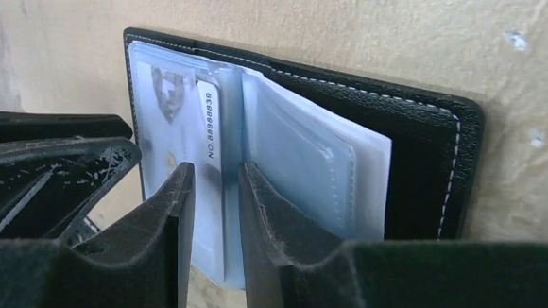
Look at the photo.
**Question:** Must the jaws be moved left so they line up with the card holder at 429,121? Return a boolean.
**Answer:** false

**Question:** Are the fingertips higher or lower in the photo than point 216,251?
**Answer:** higher

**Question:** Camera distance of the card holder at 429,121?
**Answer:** approximately 9.2 centimeters

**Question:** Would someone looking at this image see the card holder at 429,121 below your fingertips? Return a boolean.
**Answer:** false

